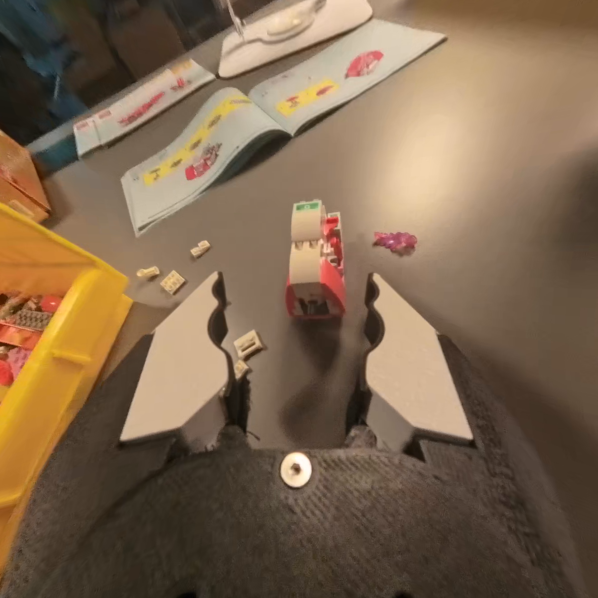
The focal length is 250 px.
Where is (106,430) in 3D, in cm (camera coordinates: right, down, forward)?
(-4.6, 3.2, 6.0)

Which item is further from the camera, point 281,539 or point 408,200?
point 408,200

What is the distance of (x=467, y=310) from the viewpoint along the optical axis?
0.477 feet

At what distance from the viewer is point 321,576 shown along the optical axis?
38 mm

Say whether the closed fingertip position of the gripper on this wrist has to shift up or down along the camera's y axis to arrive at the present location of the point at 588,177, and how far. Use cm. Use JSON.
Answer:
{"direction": "up", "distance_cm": 6.2}

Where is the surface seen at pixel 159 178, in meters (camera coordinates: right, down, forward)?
(-0.164, -0.142, 0.296)

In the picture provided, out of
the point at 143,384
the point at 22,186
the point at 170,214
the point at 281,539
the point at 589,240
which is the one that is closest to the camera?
the point at 281,539

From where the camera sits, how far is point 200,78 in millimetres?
389

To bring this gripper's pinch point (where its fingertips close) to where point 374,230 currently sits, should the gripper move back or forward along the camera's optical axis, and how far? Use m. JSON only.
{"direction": "forward", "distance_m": 0.034}

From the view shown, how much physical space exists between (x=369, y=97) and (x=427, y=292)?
0.228 m

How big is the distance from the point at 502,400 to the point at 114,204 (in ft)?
1.310

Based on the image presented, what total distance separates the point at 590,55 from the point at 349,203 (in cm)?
22.9

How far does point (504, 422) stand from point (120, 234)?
0.334 metres

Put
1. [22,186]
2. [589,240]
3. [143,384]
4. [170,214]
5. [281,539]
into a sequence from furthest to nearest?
1. [22,186]
2. [170,214]
3. [589,240]
4. [143,384]
5. [281,539]

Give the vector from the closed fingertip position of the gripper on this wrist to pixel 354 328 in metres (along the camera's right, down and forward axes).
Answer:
(0.035, 0.034, 0.006)

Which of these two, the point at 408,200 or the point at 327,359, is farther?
the point at 408,200

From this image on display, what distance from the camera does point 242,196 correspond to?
0.244 metres

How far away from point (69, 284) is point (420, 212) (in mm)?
284

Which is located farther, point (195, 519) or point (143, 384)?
point (143, 384)

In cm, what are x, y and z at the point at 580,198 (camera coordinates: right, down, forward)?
(17.5, -6.2, 15.6)

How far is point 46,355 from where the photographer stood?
14.6cm

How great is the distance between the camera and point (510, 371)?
0.127m

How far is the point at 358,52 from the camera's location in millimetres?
301

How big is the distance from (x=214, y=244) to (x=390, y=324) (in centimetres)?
18.0

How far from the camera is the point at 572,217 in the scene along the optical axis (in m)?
0.152

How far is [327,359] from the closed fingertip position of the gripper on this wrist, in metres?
0.055

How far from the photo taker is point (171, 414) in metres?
0.064
